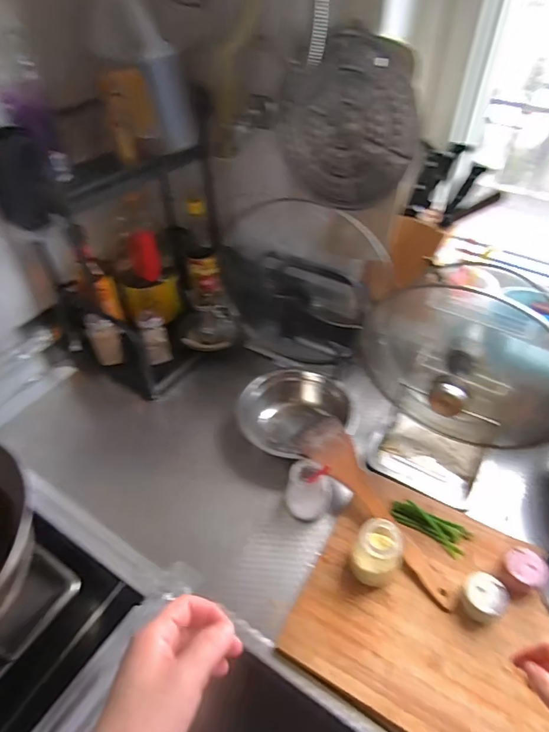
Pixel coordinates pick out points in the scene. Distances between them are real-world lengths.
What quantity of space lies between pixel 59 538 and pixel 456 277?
31.21 inches

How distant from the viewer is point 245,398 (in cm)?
82.1

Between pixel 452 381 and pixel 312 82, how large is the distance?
1.655ft

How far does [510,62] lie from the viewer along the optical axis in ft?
4.274

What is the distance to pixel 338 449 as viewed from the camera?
73.9cm

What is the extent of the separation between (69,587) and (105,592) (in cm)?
5.1

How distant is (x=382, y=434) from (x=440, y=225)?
38.7cm

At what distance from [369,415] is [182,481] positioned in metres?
0.362

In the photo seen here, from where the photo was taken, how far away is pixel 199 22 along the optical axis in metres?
0.741

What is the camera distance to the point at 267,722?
1.160m

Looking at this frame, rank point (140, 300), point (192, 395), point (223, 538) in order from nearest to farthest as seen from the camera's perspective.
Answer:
point (223, 538)
point (140, 300)
point (192, 395)

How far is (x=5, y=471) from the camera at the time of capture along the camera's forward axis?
618mm

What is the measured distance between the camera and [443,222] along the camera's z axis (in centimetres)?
83.2

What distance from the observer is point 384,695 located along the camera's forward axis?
1.800 feet

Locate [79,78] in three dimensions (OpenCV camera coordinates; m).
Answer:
(-0.322, -0.475, 0.773)

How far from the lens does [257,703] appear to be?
117.5 centimetres

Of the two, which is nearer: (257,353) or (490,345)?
(490,345)

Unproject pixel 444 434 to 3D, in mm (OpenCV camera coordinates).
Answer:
(290, 118, 799)

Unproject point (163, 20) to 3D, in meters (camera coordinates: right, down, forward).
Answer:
(-0.179, -0.554, 0.751)

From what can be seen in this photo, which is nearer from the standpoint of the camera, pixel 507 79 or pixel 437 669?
pixel 437 669

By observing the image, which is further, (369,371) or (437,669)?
(369,371)

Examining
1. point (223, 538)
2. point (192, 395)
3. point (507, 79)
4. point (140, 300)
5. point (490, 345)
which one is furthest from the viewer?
point (507, 79)

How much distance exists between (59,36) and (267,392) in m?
0.657
